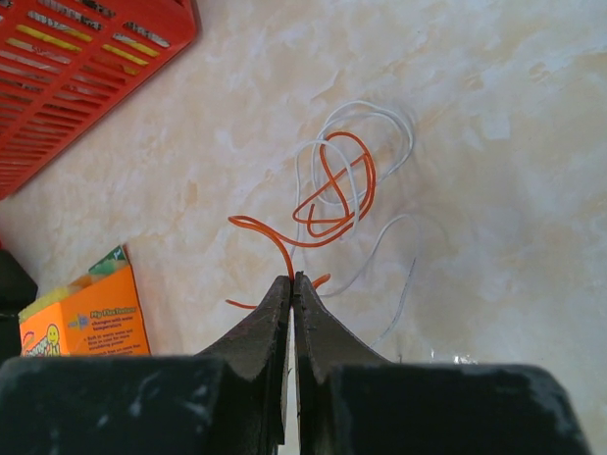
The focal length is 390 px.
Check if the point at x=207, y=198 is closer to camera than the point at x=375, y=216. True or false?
false
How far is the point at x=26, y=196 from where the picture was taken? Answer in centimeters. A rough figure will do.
about 47 centimeters
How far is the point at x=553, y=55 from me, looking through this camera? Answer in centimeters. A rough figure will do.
about 18 centimeters
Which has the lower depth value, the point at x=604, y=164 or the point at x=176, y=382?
the point at x=176, y=382
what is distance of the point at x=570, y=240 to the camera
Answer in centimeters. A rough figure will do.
about 17 centimeters
